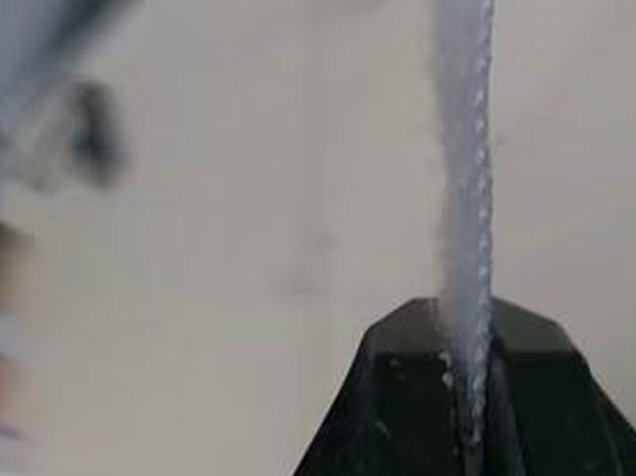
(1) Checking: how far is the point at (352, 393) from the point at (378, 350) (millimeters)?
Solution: I get 4 mm.
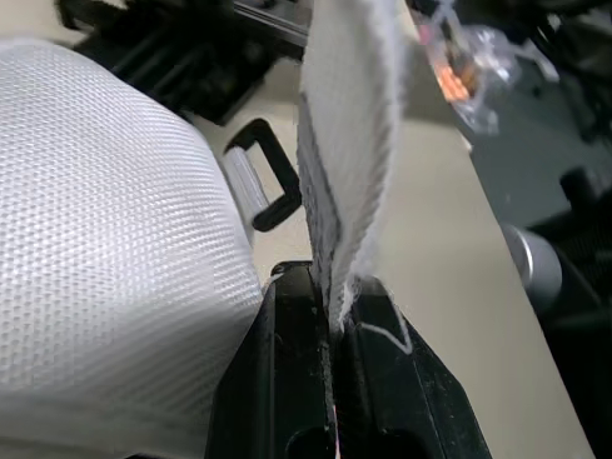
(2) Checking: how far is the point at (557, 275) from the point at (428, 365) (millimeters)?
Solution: I get 376 mm.
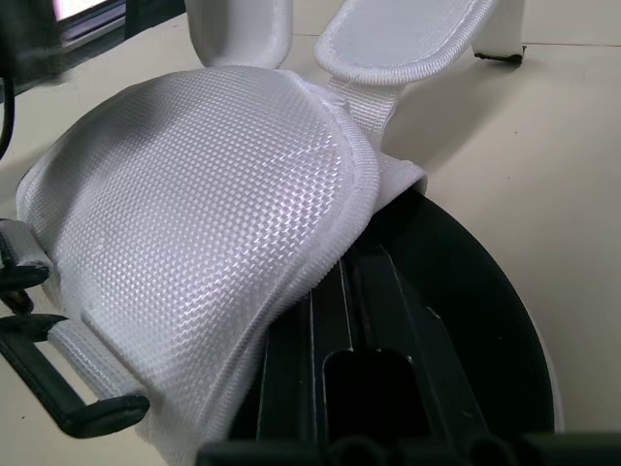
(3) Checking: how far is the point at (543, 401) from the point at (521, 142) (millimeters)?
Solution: I get 107 mm.
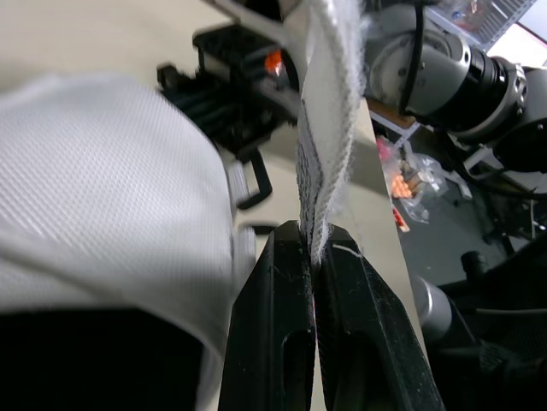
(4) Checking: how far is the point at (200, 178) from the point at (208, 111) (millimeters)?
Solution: I get 55 mm.
